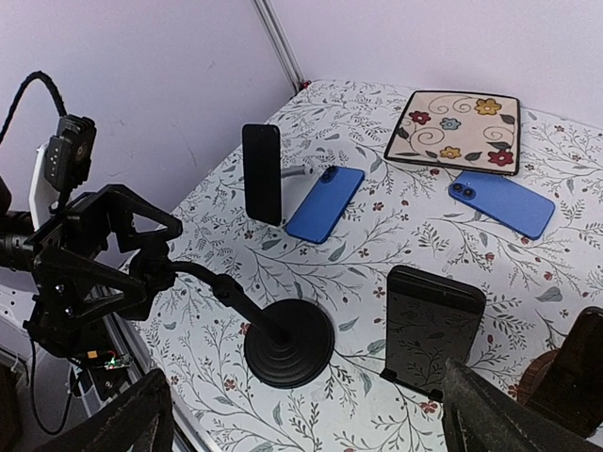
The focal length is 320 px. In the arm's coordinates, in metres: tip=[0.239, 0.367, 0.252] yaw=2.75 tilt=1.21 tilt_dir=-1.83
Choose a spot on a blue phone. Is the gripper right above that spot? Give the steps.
Blue phone: at (518, 207)
Where the gripper would land: (394, 432)
Error right in the picture ≈ 0.212 m
Error up in the picture ≈ 0.225 m
Picture right, in the arm's axes = (cos(yaw), sin(yaw)) = (cos(2.75), sin(2.75)) = (-0.924, 0.382)
Picture up, in the arm's axes = (-sin(yaw), cos(yaw)) = (-0.382, -0.924)
Move = error right × picture right + error up × picture up = 0.212 × (-0.924, 0.382) + 0.225 × (-0.382, -0.924) = (-0.282, -0.127) m
Goal = tip + move = (0.239, 0.367) + (-0.282, -0.127) = (-0.043, 0.240) m
Length of the move = √((-0.282)² + (-0.127)²) = 0.309 m
Lined up (within 0.02 m)? 0.309 ≥ 0.02, so no
